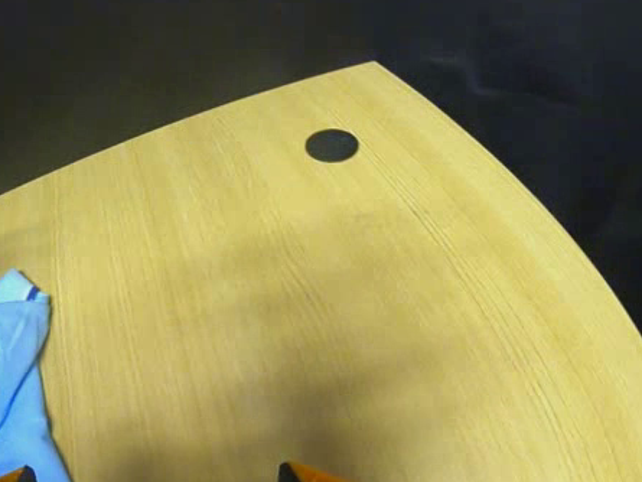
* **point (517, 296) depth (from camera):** 32.8 cm
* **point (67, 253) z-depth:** 40.3 cm
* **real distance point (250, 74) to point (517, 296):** 39.6 cm
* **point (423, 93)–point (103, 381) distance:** 55.5 cm
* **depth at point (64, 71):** 39.3 cm
